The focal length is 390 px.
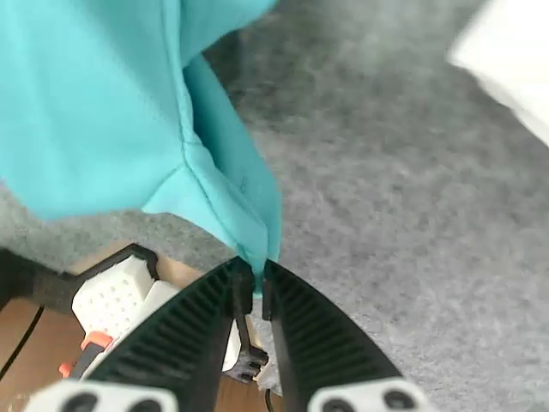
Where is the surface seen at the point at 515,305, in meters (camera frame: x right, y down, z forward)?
(0.133, 0.056, 0.212)

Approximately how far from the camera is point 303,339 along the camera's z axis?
3.70 inches

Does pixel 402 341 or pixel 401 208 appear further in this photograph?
pixel 402 341

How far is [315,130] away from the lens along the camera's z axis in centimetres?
17.1

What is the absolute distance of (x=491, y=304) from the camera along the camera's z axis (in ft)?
0.703

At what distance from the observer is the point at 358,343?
91mm

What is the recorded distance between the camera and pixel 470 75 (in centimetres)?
14.9

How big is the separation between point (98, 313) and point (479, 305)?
228 millimetres

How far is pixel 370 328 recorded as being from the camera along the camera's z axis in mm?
239

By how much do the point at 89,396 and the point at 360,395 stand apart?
0.050m

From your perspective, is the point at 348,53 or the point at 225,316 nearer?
the point at 225,316

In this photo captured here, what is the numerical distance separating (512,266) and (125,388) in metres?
0.195

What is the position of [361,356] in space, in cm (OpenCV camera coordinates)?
(2.0, 3.4, 8.7)

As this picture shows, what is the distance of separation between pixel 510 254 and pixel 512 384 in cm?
11.5

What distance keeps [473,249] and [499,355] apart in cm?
9.0

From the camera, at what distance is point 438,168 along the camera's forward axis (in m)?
0.173

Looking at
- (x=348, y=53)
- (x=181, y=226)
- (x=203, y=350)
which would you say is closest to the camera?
(x=203, y=350)

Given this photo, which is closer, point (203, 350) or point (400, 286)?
point (203, 350)

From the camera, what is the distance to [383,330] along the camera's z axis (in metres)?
0.239

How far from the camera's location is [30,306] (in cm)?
27.9

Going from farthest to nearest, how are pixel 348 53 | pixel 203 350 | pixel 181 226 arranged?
1. pixel 181 226
2. pixel 348 53
3. pixel 203 350

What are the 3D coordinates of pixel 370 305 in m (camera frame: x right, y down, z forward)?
(0.058, 0.060, 0.228)

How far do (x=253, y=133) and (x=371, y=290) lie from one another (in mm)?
113
